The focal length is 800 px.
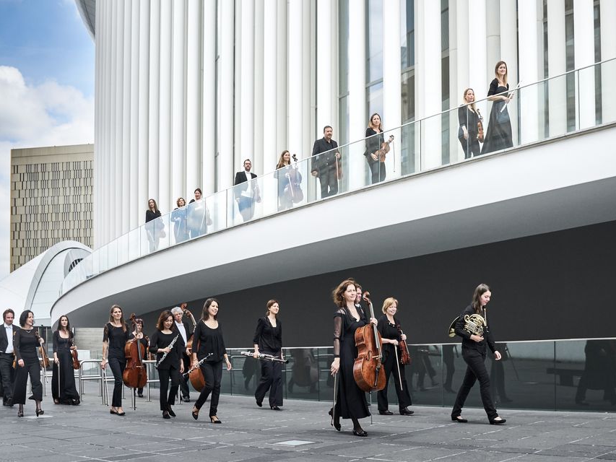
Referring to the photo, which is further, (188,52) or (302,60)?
(188,52)

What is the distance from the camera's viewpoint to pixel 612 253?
47.9 feet

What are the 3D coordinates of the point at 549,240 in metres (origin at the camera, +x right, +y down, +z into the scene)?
(4.69, 0.19, 15.55)

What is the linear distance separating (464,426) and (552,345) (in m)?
2.55

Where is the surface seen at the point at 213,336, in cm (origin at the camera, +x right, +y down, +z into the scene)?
(-132, 147, 1113)

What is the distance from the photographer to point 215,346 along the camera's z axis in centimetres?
1106

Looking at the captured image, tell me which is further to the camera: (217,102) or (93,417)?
(217,102)

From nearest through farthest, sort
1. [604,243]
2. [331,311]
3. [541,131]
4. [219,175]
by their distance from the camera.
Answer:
[541,131], [604,243], [331,311], [219,175]

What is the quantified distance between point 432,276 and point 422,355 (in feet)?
15.1

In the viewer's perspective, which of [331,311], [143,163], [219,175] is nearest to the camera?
[331,311]

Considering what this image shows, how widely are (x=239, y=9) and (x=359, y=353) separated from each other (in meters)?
19.6

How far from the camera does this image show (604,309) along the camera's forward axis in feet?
48.4

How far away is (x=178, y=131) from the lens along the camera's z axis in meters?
30.0

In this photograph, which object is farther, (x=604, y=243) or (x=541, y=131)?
(x=604, y=243)

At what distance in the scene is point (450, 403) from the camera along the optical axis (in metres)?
12.7

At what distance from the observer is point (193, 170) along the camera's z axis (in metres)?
29.0

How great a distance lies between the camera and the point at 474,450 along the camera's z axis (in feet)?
24.7

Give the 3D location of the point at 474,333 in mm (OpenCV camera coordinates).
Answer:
(2025, 1241, 9695)

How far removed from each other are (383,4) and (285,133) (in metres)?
5.82

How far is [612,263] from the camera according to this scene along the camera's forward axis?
1460cm

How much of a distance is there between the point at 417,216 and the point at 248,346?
433 inches

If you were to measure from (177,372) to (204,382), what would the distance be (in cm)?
75

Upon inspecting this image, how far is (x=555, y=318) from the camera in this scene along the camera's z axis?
610 inches
